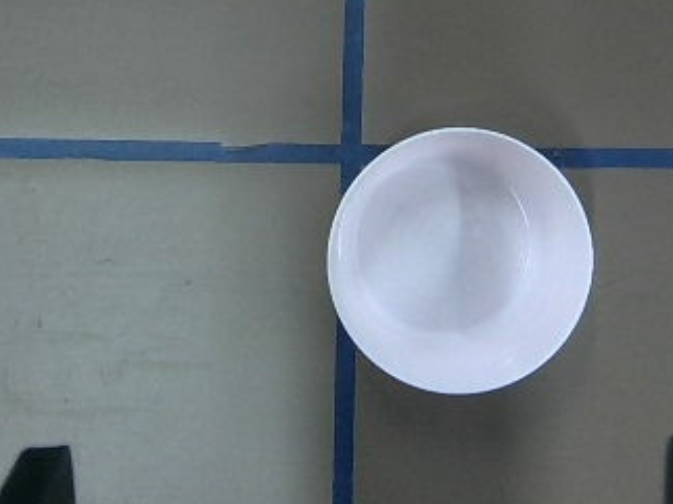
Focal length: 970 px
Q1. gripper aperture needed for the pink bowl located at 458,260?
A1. 11.9 centimetres.

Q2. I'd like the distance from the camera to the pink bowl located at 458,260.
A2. 47.0 centimetres.

